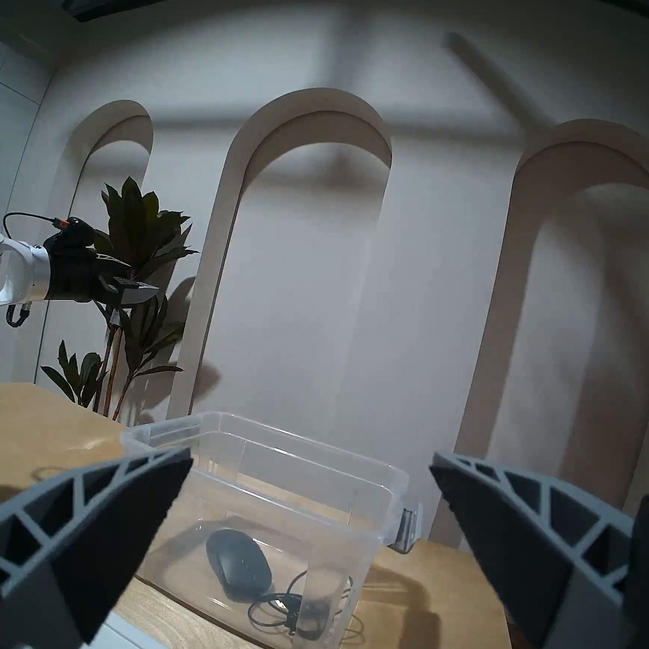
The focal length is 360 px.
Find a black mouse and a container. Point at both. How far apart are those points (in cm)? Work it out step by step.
Black mouse: at (238, 562), depth ~ 31.3 cm
Container: at (288, 489), depth ~ 48.2 cm
Gap in the image plane ~ 3.5 cm
Depth gap = 48.2 - 31.3 = 16.9 cm
Straight-line distance = sqrt(gap in the image plane**2 + depth gap**2) = sqrt(3.5**2 + 16.9**2) = 17.3 cm
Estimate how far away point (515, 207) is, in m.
1.510
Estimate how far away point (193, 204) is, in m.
1.743
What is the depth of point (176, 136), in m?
1.809
